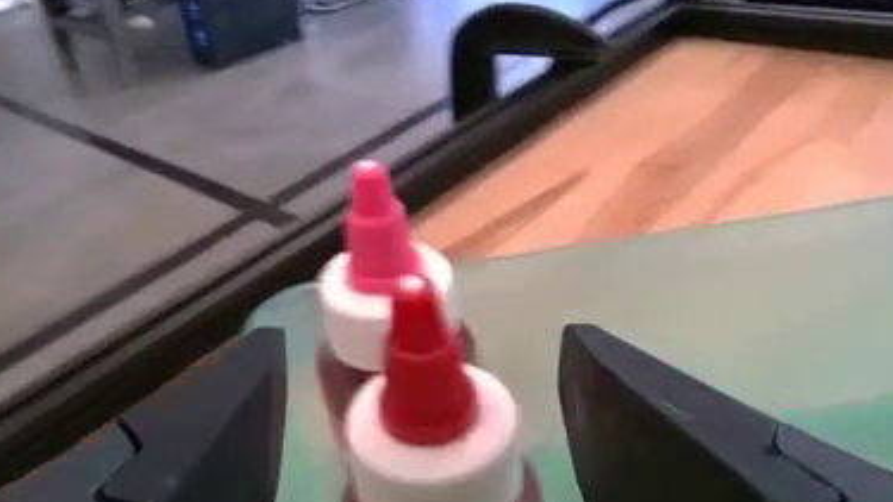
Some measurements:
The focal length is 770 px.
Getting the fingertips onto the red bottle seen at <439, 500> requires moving 0.2 centimeters to the right, 2.1 centimeters down and 0.3 centimeters back.
